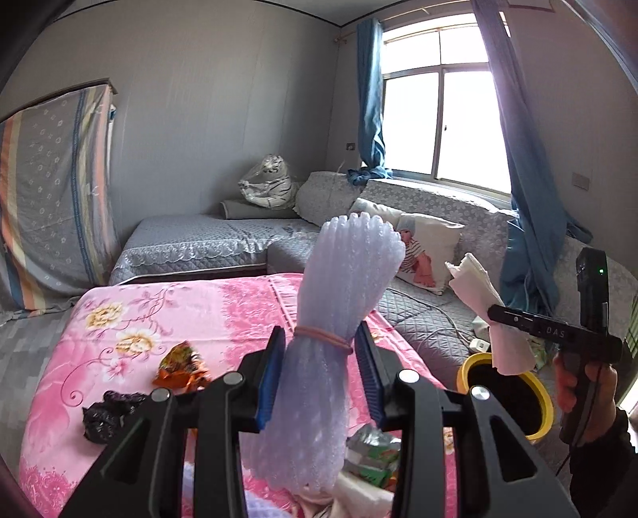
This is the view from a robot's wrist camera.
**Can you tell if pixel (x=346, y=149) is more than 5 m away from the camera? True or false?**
false

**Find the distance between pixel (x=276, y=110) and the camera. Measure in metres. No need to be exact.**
It's about 2.1 m away.

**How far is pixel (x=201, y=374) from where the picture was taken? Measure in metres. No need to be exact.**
Close to 0.3 m.

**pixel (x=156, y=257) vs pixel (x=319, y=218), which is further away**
It's pixel (x=319, y=218).

